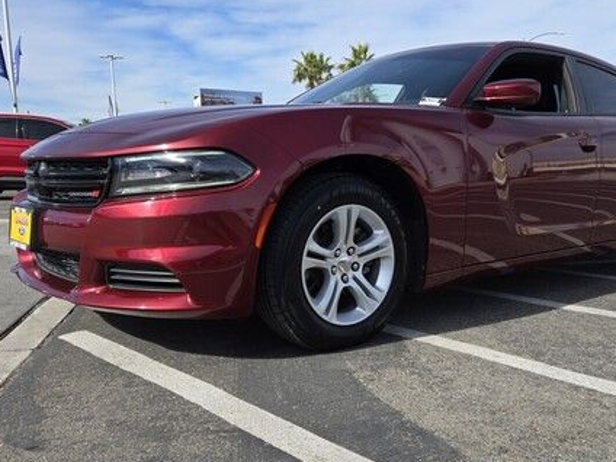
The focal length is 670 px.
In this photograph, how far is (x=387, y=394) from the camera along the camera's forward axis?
2446mm

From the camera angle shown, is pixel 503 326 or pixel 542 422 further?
pixel 503 326

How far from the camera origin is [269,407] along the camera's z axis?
2.36 meters

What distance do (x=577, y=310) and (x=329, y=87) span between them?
1.95 meters

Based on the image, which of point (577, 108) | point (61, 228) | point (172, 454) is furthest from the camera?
point (577, 108)

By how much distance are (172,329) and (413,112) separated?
155 centimetres

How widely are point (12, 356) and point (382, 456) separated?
1.86m

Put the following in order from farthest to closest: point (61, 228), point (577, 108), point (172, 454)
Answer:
point (577, 108) > point (61, 228) > point (172, 454)

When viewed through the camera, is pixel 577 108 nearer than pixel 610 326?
No

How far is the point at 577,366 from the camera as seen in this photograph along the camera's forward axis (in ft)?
8.85

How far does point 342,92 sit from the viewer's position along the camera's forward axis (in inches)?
154

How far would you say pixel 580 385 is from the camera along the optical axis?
2.49 meters

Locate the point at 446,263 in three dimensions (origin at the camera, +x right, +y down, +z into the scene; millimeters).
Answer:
(677, 159, 3240)

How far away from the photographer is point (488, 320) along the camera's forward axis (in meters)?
3.44

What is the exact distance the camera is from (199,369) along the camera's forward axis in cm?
276

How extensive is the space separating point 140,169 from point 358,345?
1211 millimetres

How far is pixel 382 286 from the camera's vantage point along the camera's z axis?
3.04 m

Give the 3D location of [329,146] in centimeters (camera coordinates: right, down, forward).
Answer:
(9, -35, 279)

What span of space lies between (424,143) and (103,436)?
6.01 ft

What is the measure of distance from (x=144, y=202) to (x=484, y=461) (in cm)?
153

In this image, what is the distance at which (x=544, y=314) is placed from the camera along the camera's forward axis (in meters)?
3.55

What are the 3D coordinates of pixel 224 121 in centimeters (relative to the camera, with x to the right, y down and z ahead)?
(-33, -43, 269)

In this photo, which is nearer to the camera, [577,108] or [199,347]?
[199,347]
